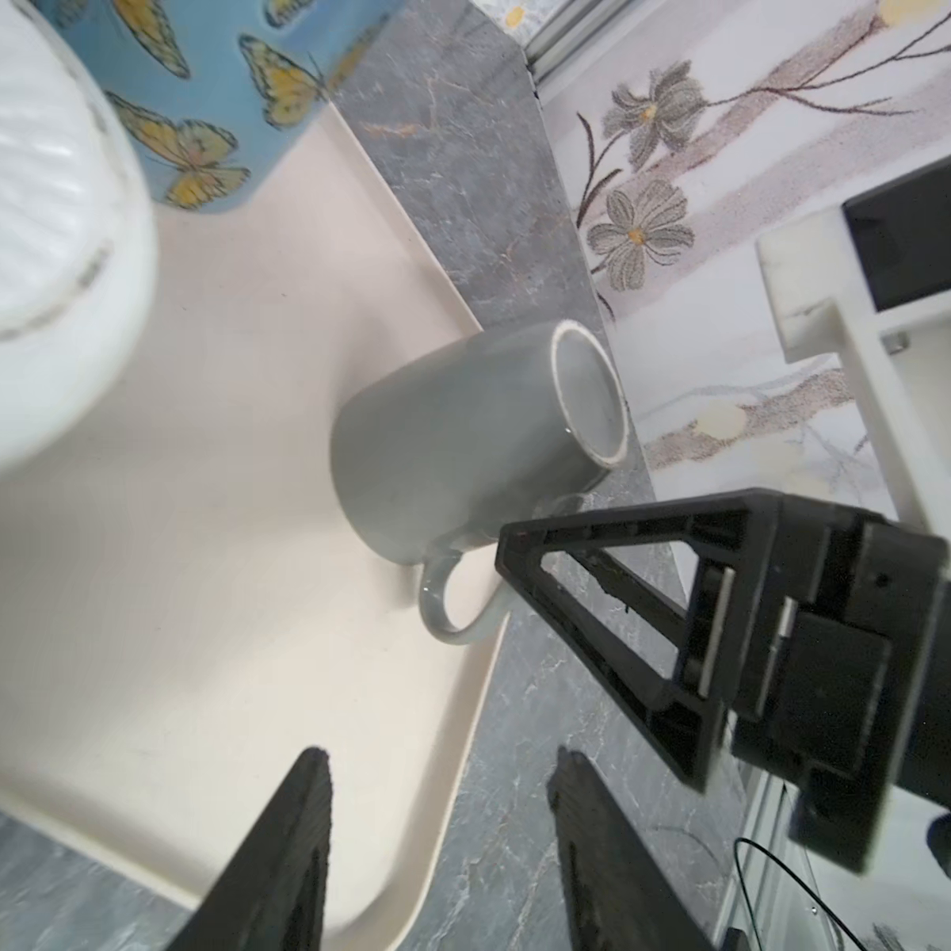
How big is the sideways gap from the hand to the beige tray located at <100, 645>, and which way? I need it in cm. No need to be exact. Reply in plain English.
9 cm to the left or so.
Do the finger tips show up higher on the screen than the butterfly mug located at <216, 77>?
No.
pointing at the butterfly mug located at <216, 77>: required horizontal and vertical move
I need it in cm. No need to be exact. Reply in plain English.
Slide 7 cm to the left and 11 cm up.
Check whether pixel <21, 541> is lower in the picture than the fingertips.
No.
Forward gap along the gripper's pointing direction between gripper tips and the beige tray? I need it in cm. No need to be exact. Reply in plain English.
Approx. 5 cm.
